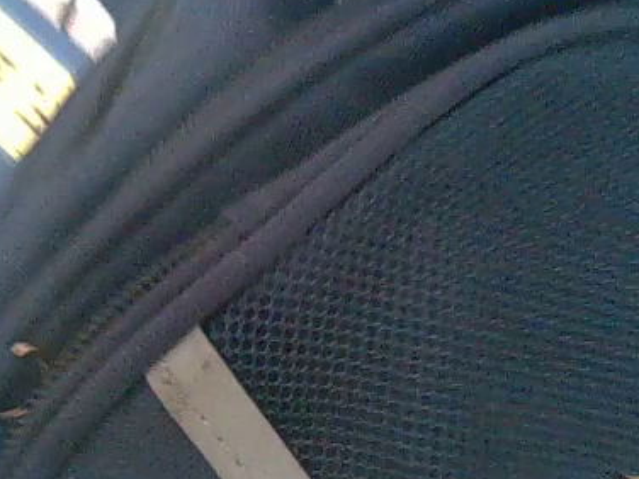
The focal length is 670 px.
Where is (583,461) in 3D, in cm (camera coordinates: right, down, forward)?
(5.5, 4.6, 14.2)

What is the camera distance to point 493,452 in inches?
5.45

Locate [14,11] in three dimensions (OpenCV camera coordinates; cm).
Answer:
(-10.1, -7.6, 21.6)

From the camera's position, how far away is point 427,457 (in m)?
0.135

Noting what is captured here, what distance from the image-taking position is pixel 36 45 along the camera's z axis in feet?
0.704

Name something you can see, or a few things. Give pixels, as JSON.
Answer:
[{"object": "bag", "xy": [531, 247]}]

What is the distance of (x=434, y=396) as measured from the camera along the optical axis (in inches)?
5.41

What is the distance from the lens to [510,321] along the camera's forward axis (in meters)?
0.144

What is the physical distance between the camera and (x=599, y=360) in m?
0.147

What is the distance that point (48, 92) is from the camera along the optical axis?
211 millimetres

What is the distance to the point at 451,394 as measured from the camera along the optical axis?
13.8 centimetres
